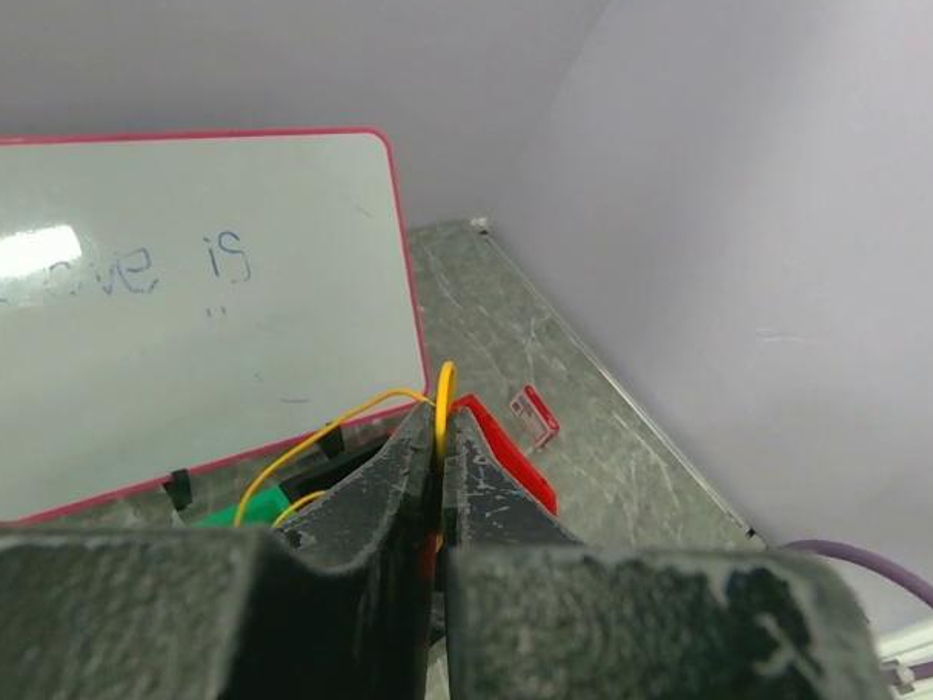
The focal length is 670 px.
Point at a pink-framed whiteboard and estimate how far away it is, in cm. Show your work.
Location: (159, 276)
Edge pixels: (133, 136), (189, 470)
Apparent size = sqrt((189 - 133)**2 + (470 - 136)**2) = 339 px
Real size ~ 29.3 cm
Distance = focal length * real size / apparent size = 670 * 29.3 / 339 = 57.9 cm
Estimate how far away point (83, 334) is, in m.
0.541
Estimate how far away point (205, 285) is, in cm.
59.6
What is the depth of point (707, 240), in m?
0.865
